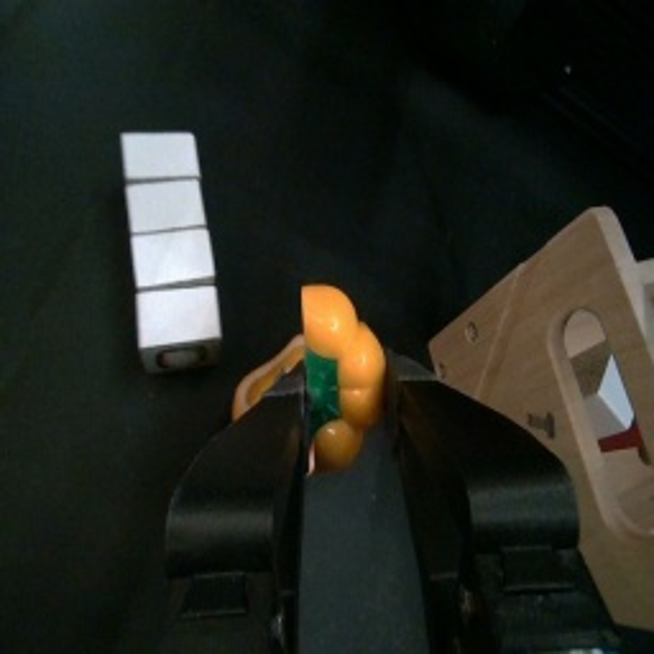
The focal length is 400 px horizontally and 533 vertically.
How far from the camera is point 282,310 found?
0.865ft

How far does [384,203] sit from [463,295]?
0.276 ft

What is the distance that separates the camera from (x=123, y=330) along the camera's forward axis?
8.96 inches

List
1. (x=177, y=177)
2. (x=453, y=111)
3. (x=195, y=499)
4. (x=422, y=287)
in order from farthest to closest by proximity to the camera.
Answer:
(x=453, y=111), (x=422, y=287), (x=177, y=177), (x=195, y=499)

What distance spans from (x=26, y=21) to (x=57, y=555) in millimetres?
270

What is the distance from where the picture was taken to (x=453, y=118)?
393mm

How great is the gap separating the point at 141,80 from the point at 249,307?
0.157m

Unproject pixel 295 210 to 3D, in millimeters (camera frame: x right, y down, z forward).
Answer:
(-23, -65, 294)

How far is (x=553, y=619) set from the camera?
0.212 feet

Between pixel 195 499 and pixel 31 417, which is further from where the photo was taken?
pixel 31 417

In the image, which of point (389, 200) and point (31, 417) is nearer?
point (31, 417)

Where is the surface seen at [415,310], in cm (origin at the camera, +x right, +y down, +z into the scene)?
(6.6, -1.0, 29.8)

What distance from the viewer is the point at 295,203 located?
0.297 meters

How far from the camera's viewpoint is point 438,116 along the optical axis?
1.270 feet

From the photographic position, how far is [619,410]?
20.5 cm

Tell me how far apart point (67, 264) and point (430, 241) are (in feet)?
0.837

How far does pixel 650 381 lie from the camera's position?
15.5 centimetres
